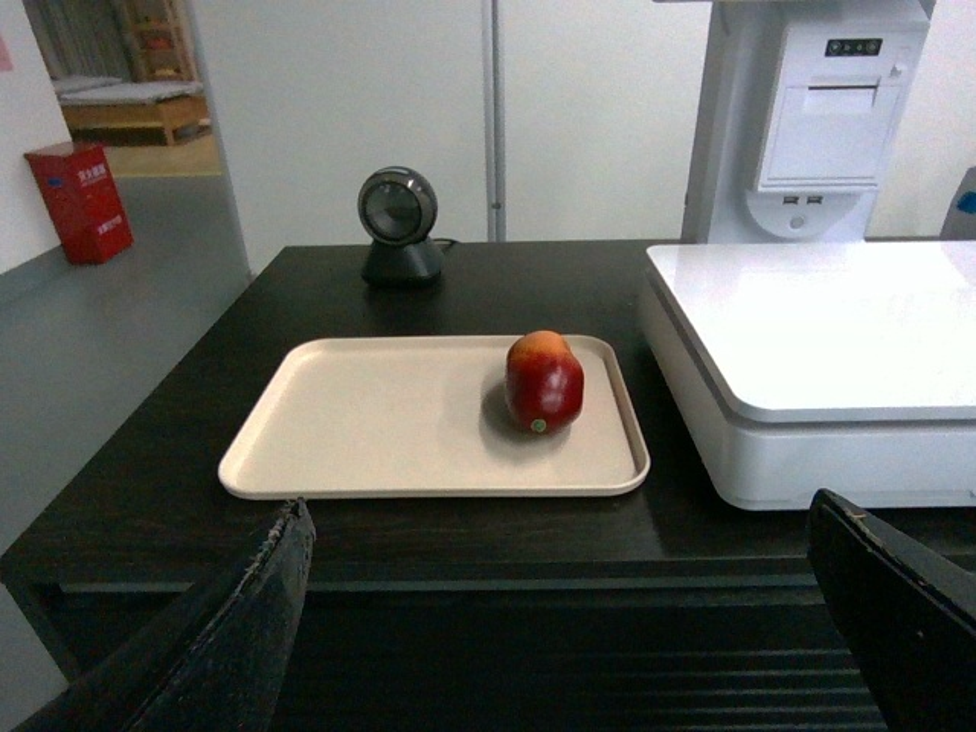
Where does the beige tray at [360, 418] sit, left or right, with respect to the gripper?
Left.

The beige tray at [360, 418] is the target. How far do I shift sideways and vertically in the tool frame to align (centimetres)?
Left 12.2 centimetres and down 20.9 centimetres.

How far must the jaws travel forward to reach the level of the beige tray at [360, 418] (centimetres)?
33.6 centimetres.

